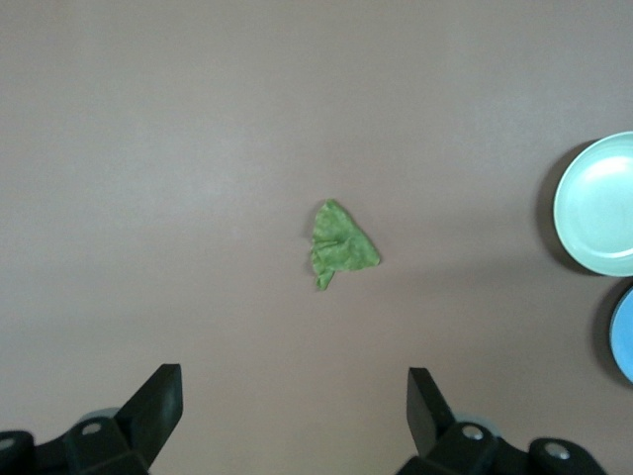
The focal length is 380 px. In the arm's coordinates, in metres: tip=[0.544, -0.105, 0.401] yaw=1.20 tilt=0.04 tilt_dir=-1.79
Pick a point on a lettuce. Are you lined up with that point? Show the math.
Lettuce: pixel (338, 248)
Spot straight below the gripper: (322, 259)
Error right in the picture ≈ 0.023 m
Error up in the picture ≈ 0.014 m
Picture right, in the arm's axes = (cos(yaw), sin(yaw)) = (cos(1.20), sin(1.20)) = (0.362, 0.932)
Picture up, in the arm's axes = (-sin(yaw), cos(yaw)) = (-0.932, 0.362)
Move = error right × picture right + error up × picture up = 0.023 × (0.362, 0.932) + 0.014 × (-0.932, 0.362) = (-0.005, 0.027) m
Target = tip + move = (0.544, -0.105) + (-0.005, 0.027) = (0.539, -0.078) m
Length of the move = √((-0.005)² + 0.027²) = 0.027 m
Lined up (within 0.02 m)? 0.027 ≥ 0.02, so no
